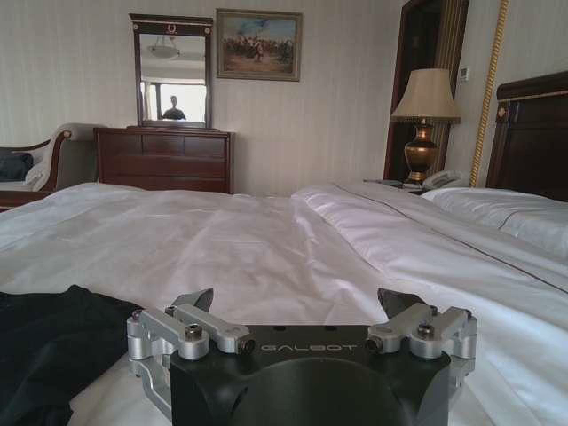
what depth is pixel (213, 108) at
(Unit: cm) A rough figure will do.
The depth is 341 cm.

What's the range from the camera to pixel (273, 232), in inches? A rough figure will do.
The depth is 38 in.

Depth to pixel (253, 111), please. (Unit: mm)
The camera is 3437 mm from pixel (253, 111).

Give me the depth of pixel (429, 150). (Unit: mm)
Around 2250 mm.

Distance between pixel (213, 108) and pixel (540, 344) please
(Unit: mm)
That's roughly 3377 mm.

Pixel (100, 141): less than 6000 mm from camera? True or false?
True.

